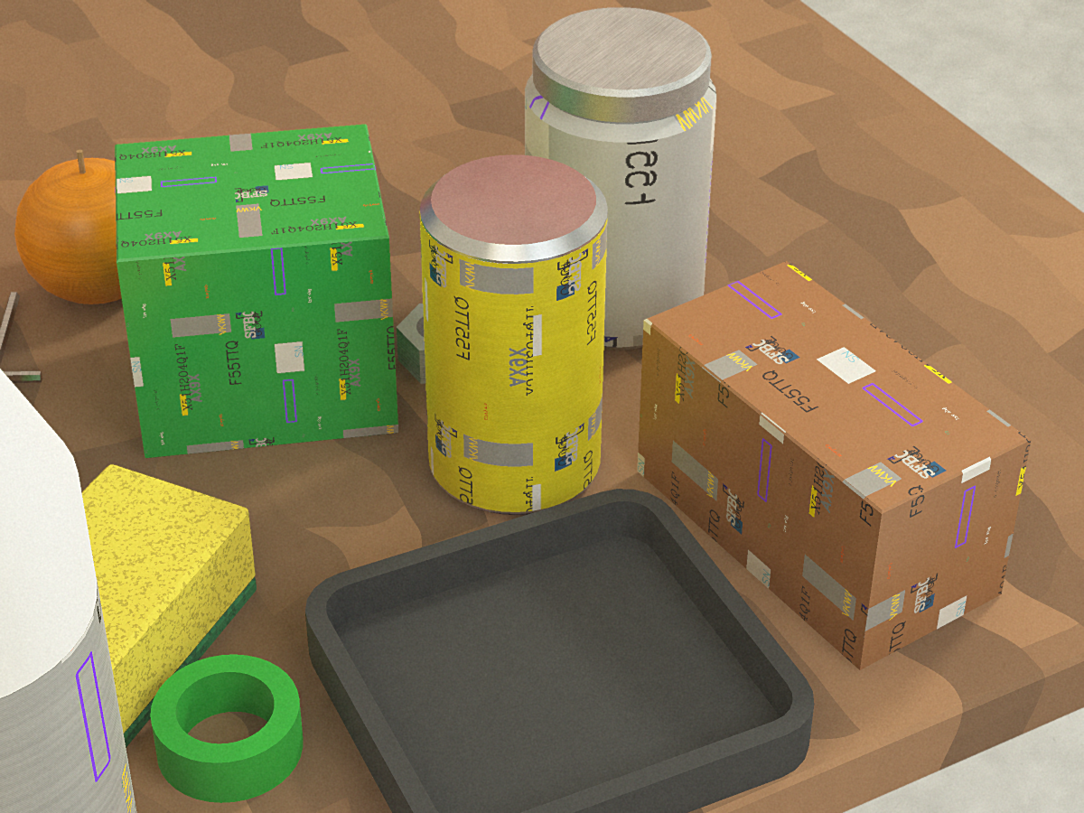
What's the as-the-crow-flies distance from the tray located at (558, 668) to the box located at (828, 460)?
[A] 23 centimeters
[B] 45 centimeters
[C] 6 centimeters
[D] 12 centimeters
[D] 12 centimeters
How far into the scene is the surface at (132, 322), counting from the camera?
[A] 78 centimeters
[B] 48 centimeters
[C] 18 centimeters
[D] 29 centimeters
[A] 78 centimeters
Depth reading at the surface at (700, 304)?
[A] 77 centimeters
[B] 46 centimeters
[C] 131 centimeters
[A] 77 centimeters
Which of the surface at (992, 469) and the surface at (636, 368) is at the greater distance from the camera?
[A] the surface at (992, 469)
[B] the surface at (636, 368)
[B] the surface at (636, 368)
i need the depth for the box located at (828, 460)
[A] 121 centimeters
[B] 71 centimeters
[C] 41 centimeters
[B] 71 centimeters
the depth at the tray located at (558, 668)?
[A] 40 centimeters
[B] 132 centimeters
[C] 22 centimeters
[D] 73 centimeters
[D] 73 centimeters
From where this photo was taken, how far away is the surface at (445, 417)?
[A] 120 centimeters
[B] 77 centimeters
[B] 77 centimeters
